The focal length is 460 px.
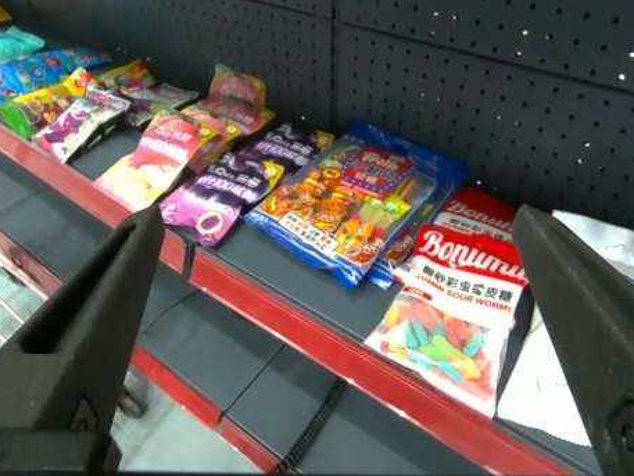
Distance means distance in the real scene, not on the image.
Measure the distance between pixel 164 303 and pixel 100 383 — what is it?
927 mm

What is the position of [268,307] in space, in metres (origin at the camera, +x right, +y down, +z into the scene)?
(-0.052, 0.075, 0.489)

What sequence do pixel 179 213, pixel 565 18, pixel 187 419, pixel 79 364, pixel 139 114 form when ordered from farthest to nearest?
pixel 187 419 > pixel 139 114 > pixel 179 213 > pixel 565 18 > pixel 79 364

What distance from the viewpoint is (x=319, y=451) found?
760 millimetres

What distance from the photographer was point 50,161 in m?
0.663

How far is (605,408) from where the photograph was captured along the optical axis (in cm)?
8.9

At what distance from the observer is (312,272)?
1.649ft

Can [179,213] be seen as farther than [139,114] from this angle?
No

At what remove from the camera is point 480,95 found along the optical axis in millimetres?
530

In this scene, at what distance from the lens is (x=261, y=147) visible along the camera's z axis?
0.651 metres

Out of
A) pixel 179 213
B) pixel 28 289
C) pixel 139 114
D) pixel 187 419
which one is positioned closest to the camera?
pixel 179 213

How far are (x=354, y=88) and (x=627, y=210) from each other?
35.8 cm

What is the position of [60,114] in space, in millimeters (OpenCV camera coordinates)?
(-423, -204, 737)

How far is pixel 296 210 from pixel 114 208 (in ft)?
0.846

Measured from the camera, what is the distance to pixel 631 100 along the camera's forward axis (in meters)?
0.451

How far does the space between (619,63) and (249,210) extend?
41.3cm

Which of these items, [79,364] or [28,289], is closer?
[79,364]

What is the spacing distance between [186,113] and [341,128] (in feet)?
0.784

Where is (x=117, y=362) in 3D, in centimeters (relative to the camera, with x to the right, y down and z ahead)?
(-4.2, 2.6, 9.4)

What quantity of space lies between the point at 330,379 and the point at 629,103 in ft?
2.028

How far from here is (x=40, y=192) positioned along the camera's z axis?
119.8 centimetres

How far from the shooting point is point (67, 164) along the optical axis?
0.658m

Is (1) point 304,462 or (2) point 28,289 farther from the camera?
(2) point 28,289
